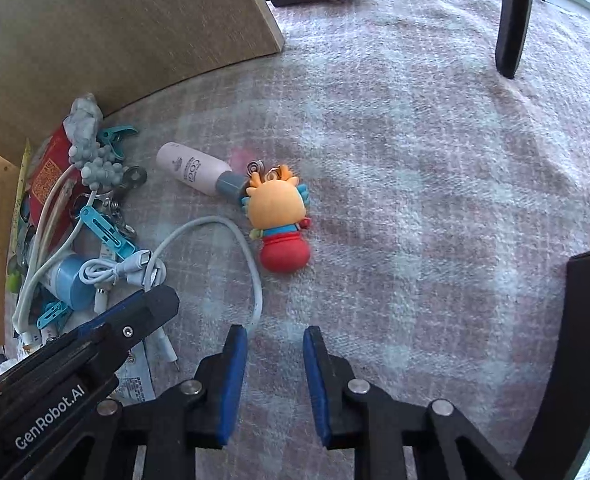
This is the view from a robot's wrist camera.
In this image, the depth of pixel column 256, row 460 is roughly 120 millimetres.
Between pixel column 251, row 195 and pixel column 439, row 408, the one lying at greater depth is pixel column 251, row 195.
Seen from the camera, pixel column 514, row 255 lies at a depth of 98 millimetres.
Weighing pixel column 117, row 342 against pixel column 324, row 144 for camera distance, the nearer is pixel column 117, row 342.
